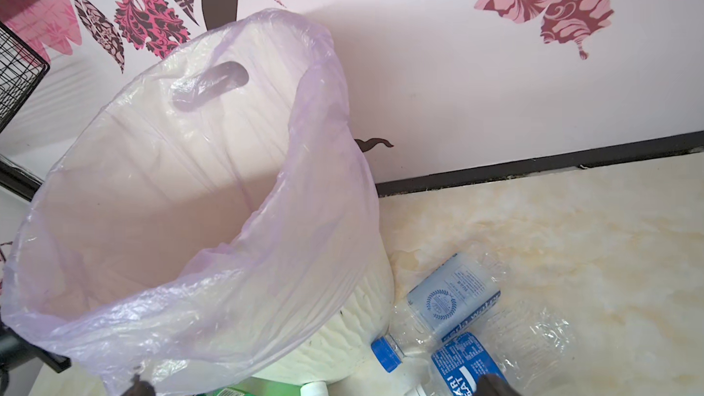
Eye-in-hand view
If you push the bag at (200,232) toward the centre of the photo, on which side of it are you, left or right? Answer: left
To get rid of the part of the bag at (200,232) with a single half-width crop, which side should I cut away, left or right? Answer: left
